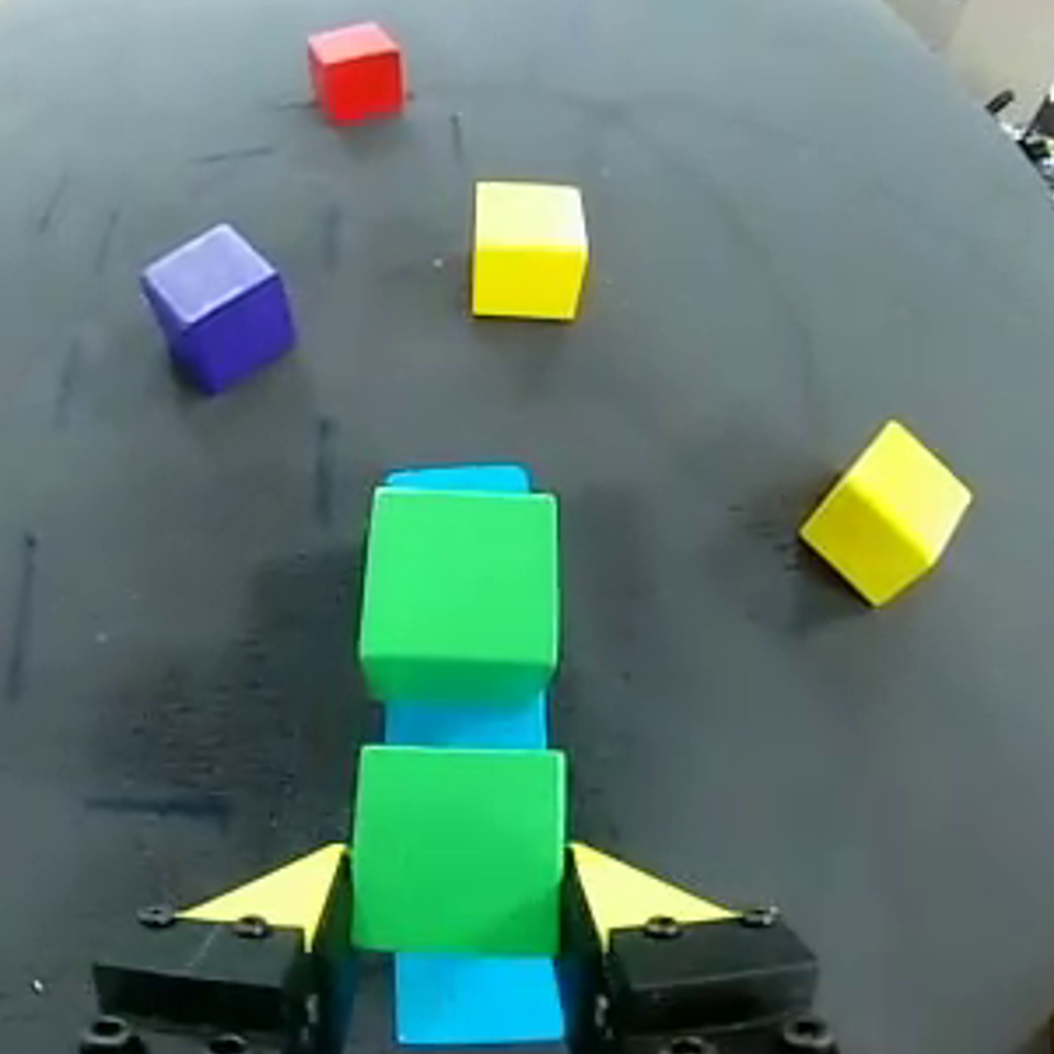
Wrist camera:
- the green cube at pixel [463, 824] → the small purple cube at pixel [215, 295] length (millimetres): 147
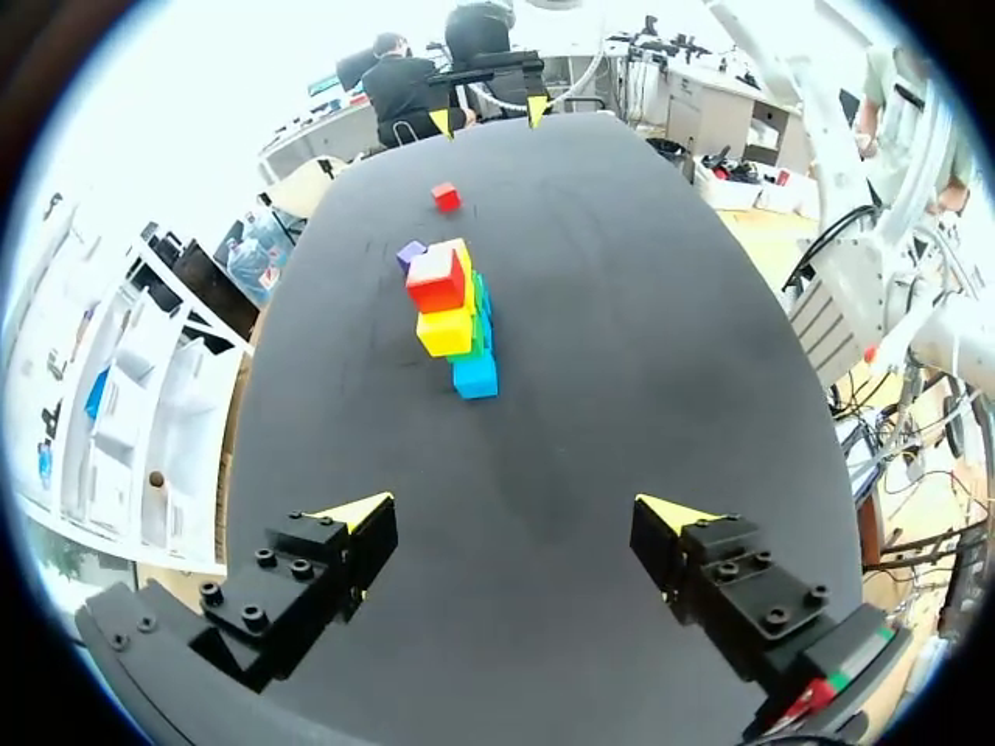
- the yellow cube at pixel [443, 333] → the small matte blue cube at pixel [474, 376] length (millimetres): 57
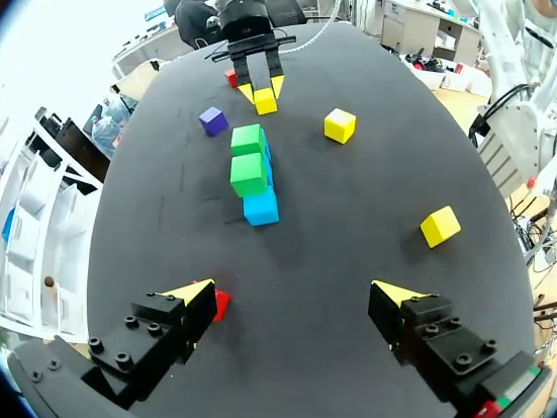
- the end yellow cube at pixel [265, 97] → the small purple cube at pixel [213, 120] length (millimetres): 84
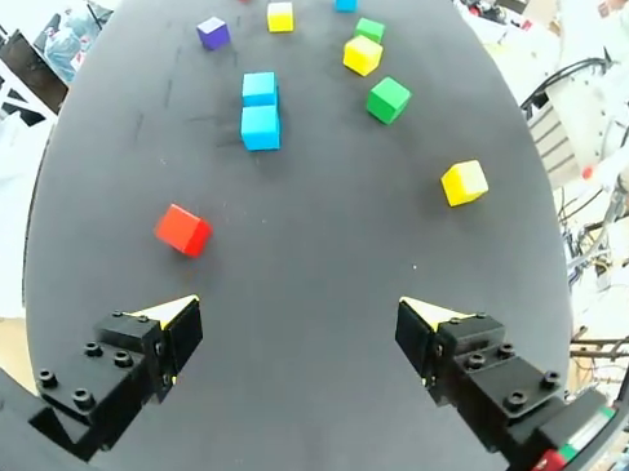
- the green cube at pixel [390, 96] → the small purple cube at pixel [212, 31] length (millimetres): 226
